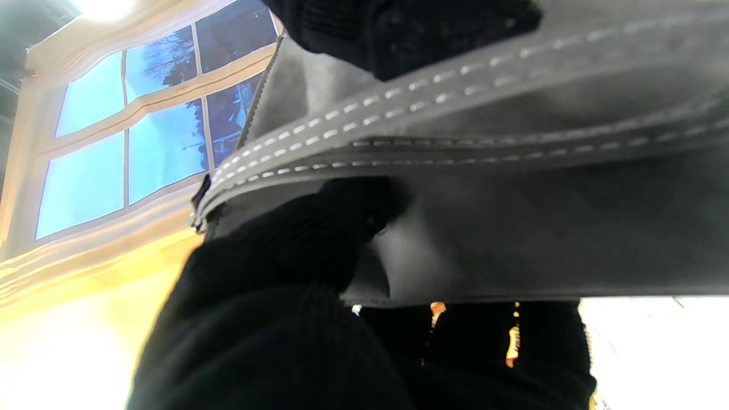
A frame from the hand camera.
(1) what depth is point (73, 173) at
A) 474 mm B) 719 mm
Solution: B
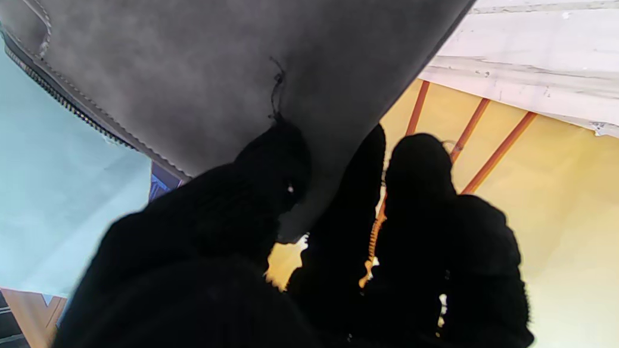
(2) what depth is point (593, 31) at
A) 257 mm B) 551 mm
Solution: A
